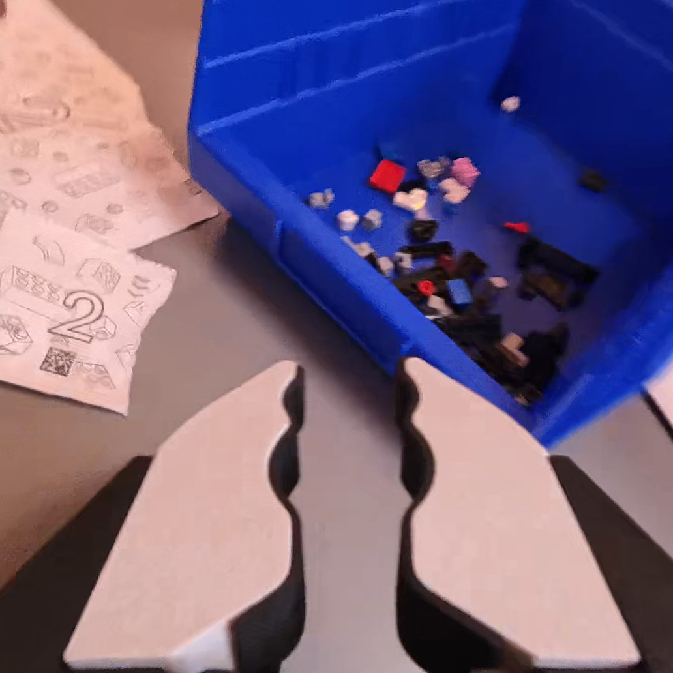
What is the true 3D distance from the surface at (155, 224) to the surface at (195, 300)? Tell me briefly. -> The vector from the surface at (155, 224) to the surface at (195, 300) has a length of 51mm.
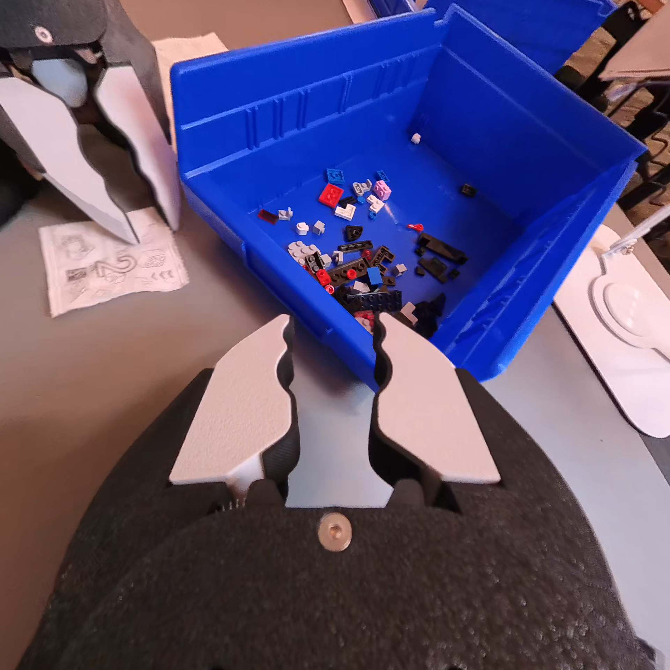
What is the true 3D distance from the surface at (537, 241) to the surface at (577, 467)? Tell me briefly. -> The vector from the surface at (537, 241) to the surface at (577, 467) has a length of 183mm.
